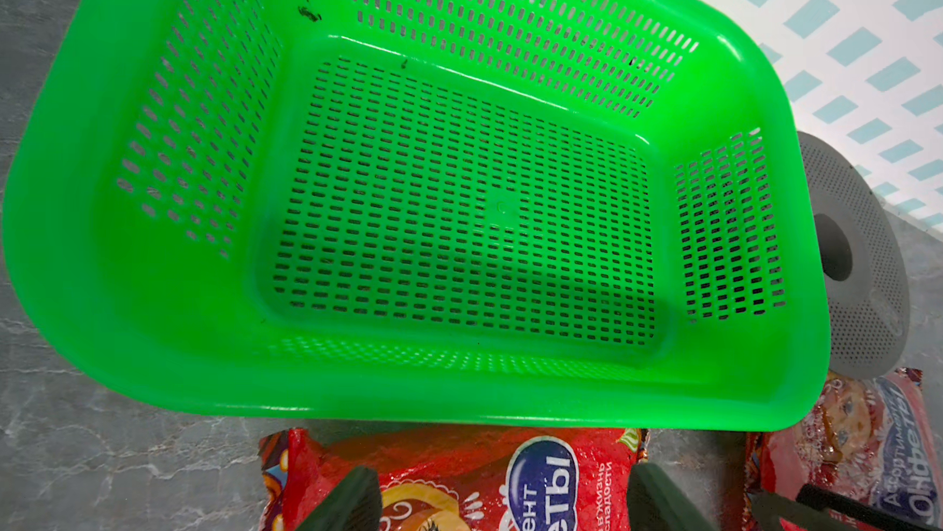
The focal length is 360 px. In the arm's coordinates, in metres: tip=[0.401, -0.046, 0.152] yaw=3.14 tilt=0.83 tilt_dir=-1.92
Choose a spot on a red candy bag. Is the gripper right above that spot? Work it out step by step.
Red candy bag: at (505, 523)
Spot straight below the gripper: (430, 447)
Offset right in the picture ≈ 0.038 m
Offset up in the picture ≈ -0.034 m
Picture right, in the arm's axes = (cos(yaw), sin(yaw)) = (cos(3.14), sin(3.14)) = (-1.000, 0.002)
Picture up, in the arm's axes = (-sin(yaw), cos(yaw)) = (-0.002, -1.000)
Move = offset right * picture right + offset up * picture up = 0.038 * (-1.000, 0.002) + (-0.034) * (-0.002, -1.000) = (-0.038, 0.034) m
Target = tip + move = (0.401, -0.046) + (-0.038, 0.034) = (0.363, -0.012) m
Distance to move = sqrt((-0.038)^2 + 0.034^2) = 0.051 m
Lined up (within 0.02 m)? 0.051 >= 0.02, so no
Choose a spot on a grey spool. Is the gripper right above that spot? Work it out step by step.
Grey spool: at (864, 270)
Spot straight below the gripper: (430, 447)
Offset right in the picture ≈ 0.352 m
Offset up in the picture ≈ 0.119 m
Picture right, in the arm's axes = (cos(yaw), sin(yaw)) = (cos(3.14), sin(3.14)) = (-1.000, 0.002)
Picture up, in the arm's axes = (-sin(yaw), cos(yaw)) = (-0.002, -1.000)
Move = offset right * picture right + offset up * picture up = 0.352 * (-1.000, 0.002) + 0.119 * (-0.002, -1.000) = (-0.352, -0.118) m
Target = tip + move = (0.401, -0.046) + (-0.352, -0.118) = (0.049, -0.164) m
Distance to move = sqrt((-0.352)^2 + (-0.118)^2) = 0.371 m
Lined up (within 0.02 m)? 0.371 >= 0.02, so no
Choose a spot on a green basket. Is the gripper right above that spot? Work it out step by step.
Green basket: at (423, 195)
Spot straight below the gripper: (430, 447)
Offset right in the picture ≈ -0.007 m
Offset up in the picture ≈ 0.151 m
Picture right, in the arm's axes = (cos(yaw), sin(yaw)) = (cos(3.14), sin(3.14)) = (-1.000, 0.002)
Picture up, in the arm's axes = (-sin(yaw), cos(yaw)) = (-0.002, -1.000)
Move = offset right * picture right + offset up * picture up = -0.007 * (-1.000, 0.002) + 0.151 * (-0.002, -1.000) = (0.007, -0.151) m
Target = tip + move = (0.401, -0.046) + (0.007, -0.151) = (0.408, -0.197) m
Distance to move = sqrt(0.007^2 + (-0.151)^2) = 0.151 m
Lined up (within 0.02 m)? 0.151 >= 0.02, so no
